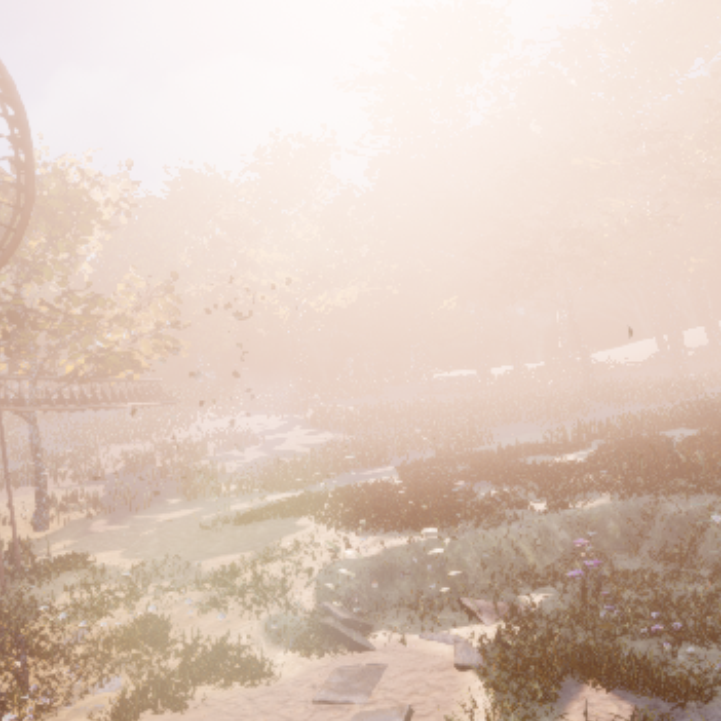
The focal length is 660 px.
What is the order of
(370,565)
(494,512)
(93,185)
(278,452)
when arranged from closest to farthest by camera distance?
(370,565)
(494,512)
(93,185)
(278,452)

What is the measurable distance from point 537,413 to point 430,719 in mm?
43052

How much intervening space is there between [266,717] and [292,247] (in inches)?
1966

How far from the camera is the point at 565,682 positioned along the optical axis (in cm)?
1153

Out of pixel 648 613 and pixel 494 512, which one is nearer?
pixel 648 613

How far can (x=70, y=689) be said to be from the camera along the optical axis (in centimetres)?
1301

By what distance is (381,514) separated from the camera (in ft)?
75.2

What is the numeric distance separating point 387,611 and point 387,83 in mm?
61068

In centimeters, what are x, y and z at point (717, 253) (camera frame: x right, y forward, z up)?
(3938, 7971, 1231)

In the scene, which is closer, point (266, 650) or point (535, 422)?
point (266, 650)

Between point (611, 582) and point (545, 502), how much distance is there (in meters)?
5.55

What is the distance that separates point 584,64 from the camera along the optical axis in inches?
2672

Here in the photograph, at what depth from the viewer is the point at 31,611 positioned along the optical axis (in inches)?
734

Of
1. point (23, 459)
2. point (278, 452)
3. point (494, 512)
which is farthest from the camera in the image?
point (23, 459)

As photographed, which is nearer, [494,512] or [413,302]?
[494,512]

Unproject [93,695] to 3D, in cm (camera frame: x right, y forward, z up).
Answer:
(-536, 1281, -663)

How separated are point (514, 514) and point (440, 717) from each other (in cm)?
877

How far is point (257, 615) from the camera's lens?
15.6 meters

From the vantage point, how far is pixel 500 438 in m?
45.5

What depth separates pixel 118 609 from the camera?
61.1 ft

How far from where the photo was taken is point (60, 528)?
1319 inches

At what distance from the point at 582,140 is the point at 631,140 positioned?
19.0ft

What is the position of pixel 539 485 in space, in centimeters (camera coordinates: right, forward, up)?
(594, 2401, -424)
